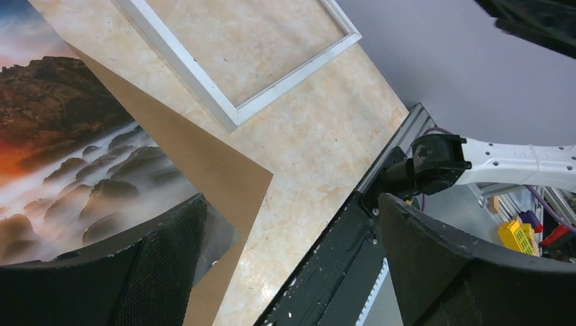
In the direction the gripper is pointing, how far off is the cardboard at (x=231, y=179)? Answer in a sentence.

It's 15.6 cm.

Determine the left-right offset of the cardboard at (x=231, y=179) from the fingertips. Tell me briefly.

8.3 cm left or so.

